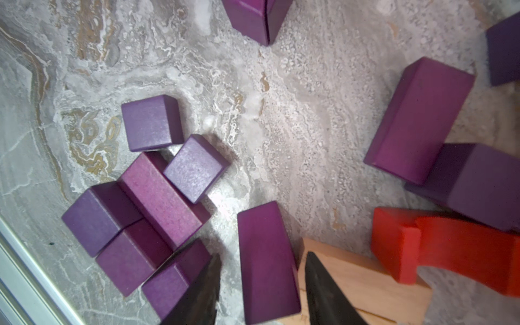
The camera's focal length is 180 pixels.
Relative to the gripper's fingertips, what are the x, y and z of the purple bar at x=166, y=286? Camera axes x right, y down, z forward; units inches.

-2.2, 0.7, 0.4

